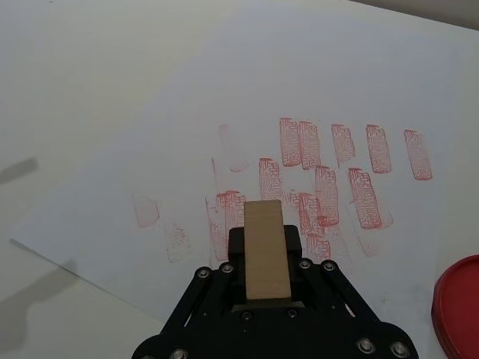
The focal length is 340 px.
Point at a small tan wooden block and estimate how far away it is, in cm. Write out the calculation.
Location: (268, 279)
Opposite edges: (265, 201), (268, 298)
Size in the image = sqrt((268 - 265)^2 + (298 - 201)^2) = 97 px
Physical size ≈ 4.5 cm
Distance = focal length * physical size / size in the image = 340 * 4.5 / 97 = 15.8 cm
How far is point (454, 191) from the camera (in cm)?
18.5
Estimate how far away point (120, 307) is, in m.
0.15
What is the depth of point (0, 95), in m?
0.23
